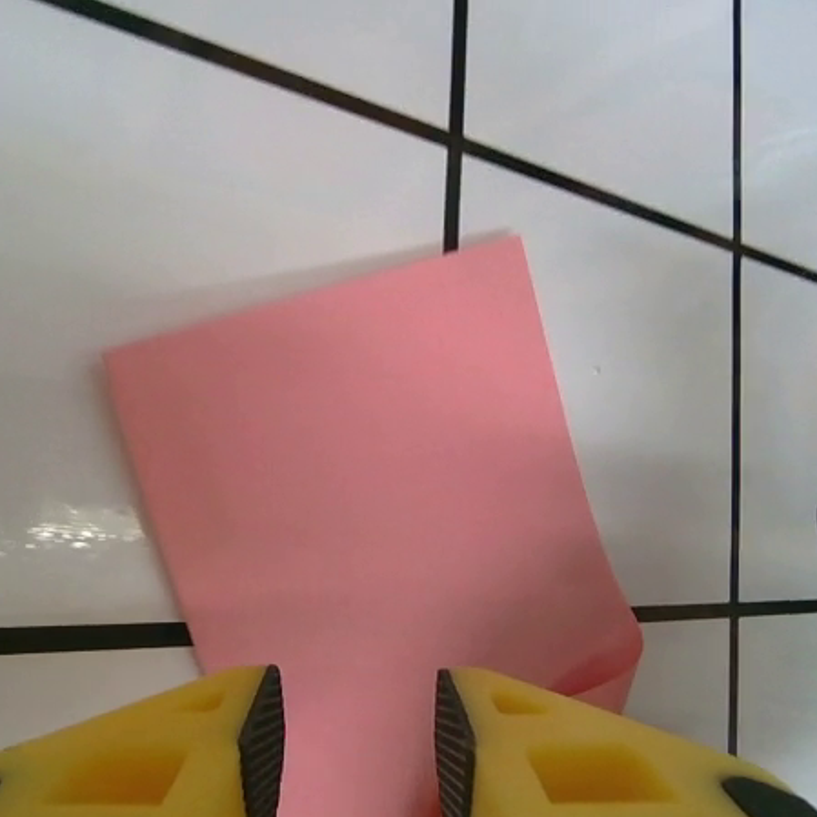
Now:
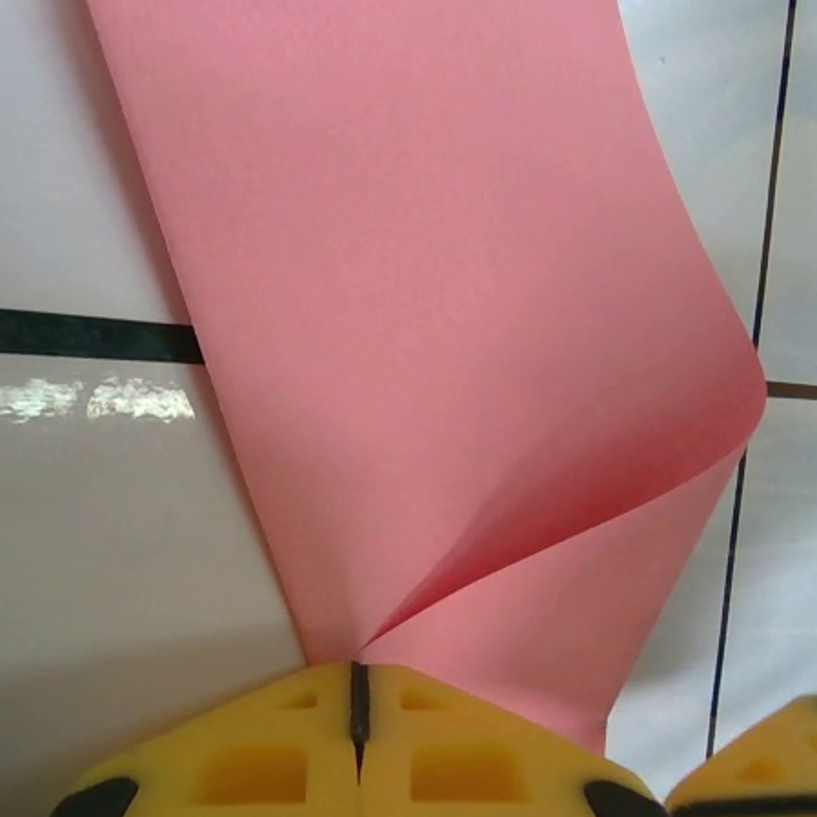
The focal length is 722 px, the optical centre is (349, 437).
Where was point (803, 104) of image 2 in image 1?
[764, 364]
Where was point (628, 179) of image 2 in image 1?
[568, 466]
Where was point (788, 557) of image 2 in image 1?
[813, 767]
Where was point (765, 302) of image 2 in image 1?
[742, 534]
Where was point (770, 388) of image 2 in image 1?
[761, 607]
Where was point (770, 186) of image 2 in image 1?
[734, 436]
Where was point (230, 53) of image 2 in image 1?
[237, 454]
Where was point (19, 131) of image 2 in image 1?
[109, 523]
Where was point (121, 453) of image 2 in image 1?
hidden
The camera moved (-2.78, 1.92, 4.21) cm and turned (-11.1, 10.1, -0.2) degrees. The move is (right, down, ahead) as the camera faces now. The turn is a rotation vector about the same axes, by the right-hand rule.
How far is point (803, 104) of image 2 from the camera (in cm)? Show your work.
Same point in image 1: (764, 364)
Lens distortion: small
With the camera's turn undone = (764, 364) rotated by (11.1, -10.1, 0.2) degrees = (621, 231)
Shift in x = 621 - 803 = -182 px
Pixels from centre = 621 - 349 = 272 px
Depth = (focal length * move right - pixels from centre * move ahead) / shift = (722 * (-2.78) - 272 * 4.21) / (-182) = (-2007.16 - 1145.12) / (-182) = -3152.28 / (-182) = 17.3 cm
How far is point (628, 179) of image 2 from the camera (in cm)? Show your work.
Same point in image 1: (568, 466)
Lens distortion: small
With the camera's turn undone = (568, 466) rotated by (11.1, -10.1, 0.2) degrees = (436, 327)
Shift in x = 436 - 628 = -192 px
Pixels from centre = 436 - 349 = 87 px
Depth = (focal length * move right - pixels from centre * move ahead) / shift = (722 * (-2.78) - 87 * 4.21) / (-192) = (-2007.16 - 366.27) / (-192) = -2373.43 / (-192) = 12.4 cm
